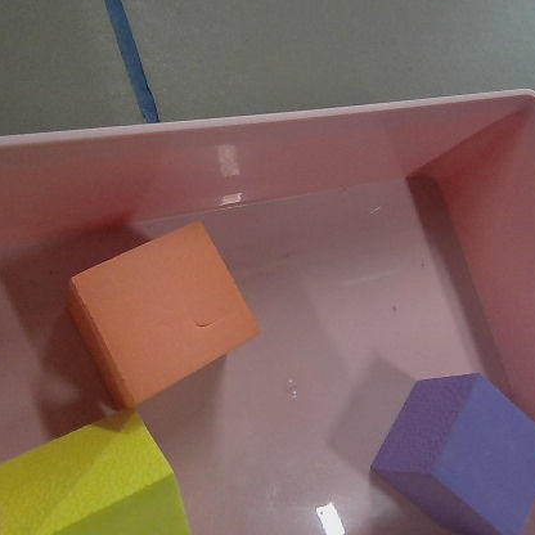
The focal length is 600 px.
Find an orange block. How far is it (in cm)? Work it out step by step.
Position in the image: (157, 310)
Opposite edges: (130, 251), (191, 371)
Apparent span = sqrt((191 - 130)**2 + (371 - 251)**2) = 135 px
Actual span ~ 5.9 cm
Depth = focal length * actual span / apparent span = 600 * 5.9 / 135 = 26.2 cm
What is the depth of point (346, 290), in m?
0.37
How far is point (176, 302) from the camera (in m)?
0.26
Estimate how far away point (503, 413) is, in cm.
31.9
